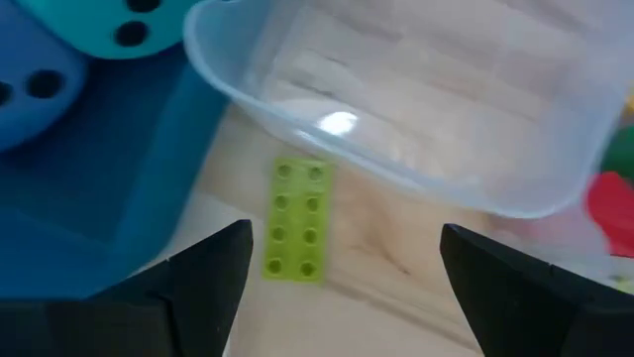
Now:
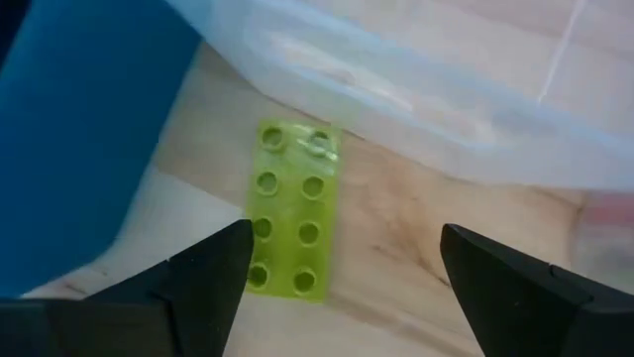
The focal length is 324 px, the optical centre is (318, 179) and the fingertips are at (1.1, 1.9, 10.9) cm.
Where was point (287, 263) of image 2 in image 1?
[296, 257]
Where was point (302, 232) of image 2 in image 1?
[306, 236]
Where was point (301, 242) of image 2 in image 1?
[306, 243]
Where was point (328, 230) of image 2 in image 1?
[323, 234]
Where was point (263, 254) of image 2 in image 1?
[278, 251]
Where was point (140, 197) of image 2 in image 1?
[187, 212]
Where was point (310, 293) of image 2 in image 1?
[312, 277]
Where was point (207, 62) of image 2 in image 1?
[234, 114]
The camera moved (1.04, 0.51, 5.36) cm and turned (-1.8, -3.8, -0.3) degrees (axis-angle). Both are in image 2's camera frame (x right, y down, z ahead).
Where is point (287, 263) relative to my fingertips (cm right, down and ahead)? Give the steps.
In image 1: (296, 257)
Lens distortion: small
Corrected for the turn = (296, 257) rotated by (1.8, 3.8, 0.3) degrees = (317, 246)
Shift in x = 317 - 287 = 30 px
Pixels from centre = 317 - 318 = -1 px
Depth = (focal length * move right - pixels from centre * move ahead) / shift = (324 * 1.04 - (-1) * 5.36) / 30 = (336.96 - (-5.36)) / 30 = 342.32 / 30 = 11.4 cm
Right of the camera = (x - centre x) * depth / focal length = (287 - 318) * 11.4 / 324 = -1.1 cm
Down from the camera = (y - centre y) * depth / focal length = (263 - 179) * 11.4 / 324 = 3.0 cm
Offset = (right, down, depth) - fingertips = (-1.1, 3.0, 11.4) - (1.1, 1.9, 10.9) = (-2.2, 1.1, 0.5) cm
Is that point where the fingertips would close? maybe
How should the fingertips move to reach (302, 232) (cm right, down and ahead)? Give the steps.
In image 1: (306, 236)
Lens distortion: small
Corrected for the turn = (306, 236) rotated by (1.8, 3.8, 0.3) degrees = (327, 226)
Shift in x = 327 - 302 = 25 px
Pixels from centre = 327 - 318 = 9 px
Depth = (focal length * move right - pixels from centre * move ahead) / shift = (324 * 1.04 - 9 * 5.36) / 25 = (336.96 - 48.24) / 25 = 288.72 / 25 = 11.5 cm
Right of the camera = (x - centre x) * depth / focal length = (302 - 318) * 11.5 / 324 = -0.6 cm
Down from the camera = (y - centre y) * depth / focal length = (232 - 179) * 11.5 / 324 = 1.9 cm
Offset = (right, down, depth) - fingertips = (-0.6, 1.9, 11.5) - (1.1, 1.9, 10.9) = (-1.7, 0.0, 0.6) cm
Is that point where the fingertips would close? maybe
